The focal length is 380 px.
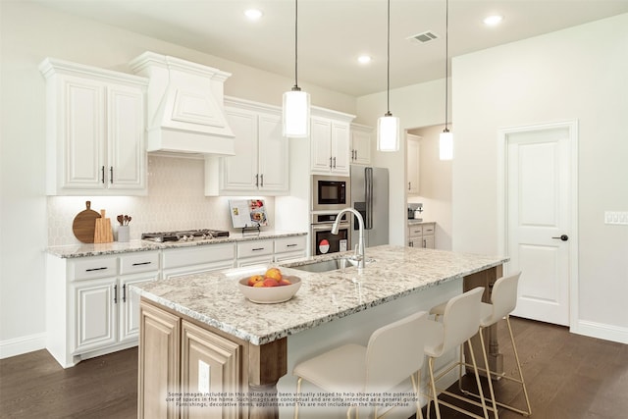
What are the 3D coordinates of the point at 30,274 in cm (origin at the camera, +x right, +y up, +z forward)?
(-242, -55, 329)

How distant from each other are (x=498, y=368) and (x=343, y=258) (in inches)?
56.4

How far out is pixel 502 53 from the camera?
422 cm

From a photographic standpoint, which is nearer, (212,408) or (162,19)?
(212,408)

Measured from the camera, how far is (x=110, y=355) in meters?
3.21

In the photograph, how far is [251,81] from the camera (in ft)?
16.1

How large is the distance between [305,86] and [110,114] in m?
2.93

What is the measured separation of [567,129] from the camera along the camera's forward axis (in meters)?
3.87

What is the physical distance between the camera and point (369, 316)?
2.15 metres

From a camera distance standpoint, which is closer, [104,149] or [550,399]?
[550,399]

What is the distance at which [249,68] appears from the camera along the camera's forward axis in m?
4.88

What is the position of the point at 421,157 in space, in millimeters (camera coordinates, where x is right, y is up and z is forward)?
(2097, 1015, 7512)

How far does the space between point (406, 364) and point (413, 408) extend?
977mm

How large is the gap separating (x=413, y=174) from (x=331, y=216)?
2950 mm

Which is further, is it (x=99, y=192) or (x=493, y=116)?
(x=493, y=116)

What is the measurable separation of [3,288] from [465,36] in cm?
486

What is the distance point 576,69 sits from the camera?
3762 millimetres

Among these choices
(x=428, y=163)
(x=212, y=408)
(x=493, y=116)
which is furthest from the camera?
(x=428, y=163)

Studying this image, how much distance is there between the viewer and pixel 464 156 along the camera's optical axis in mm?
4574

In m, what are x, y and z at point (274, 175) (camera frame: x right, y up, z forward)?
(-0.49, 0.42, 4.75)

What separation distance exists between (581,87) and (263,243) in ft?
11.7

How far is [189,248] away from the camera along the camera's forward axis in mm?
3615

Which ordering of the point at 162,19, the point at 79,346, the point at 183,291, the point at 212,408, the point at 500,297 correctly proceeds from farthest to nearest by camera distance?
1. the point at 162,19
2. the point at 79,346
3. the point at 500,297
4. the point at 183,291
5. the point at 212,408
